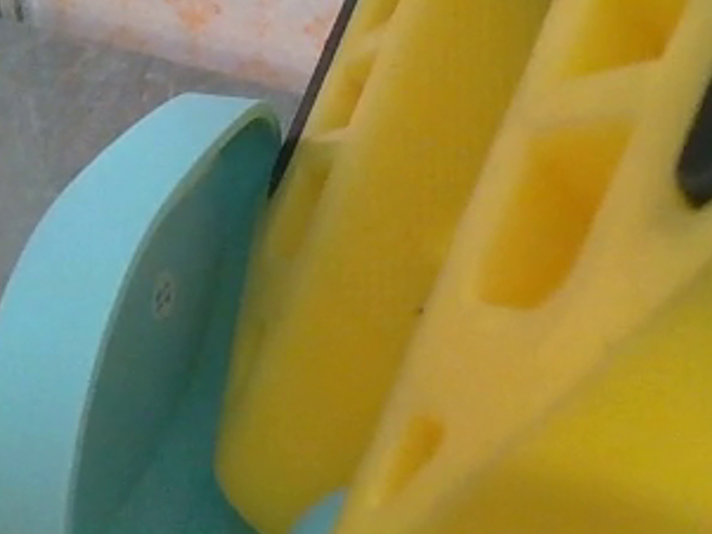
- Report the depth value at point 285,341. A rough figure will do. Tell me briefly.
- Somewhere near 7 cm.
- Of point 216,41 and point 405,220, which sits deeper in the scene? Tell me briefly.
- Point 216,41, it's more distant.
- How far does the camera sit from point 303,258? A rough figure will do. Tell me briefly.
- That's 8 cm.
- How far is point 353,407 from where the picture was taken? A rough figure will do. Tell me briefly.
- Depth: 7 cm.
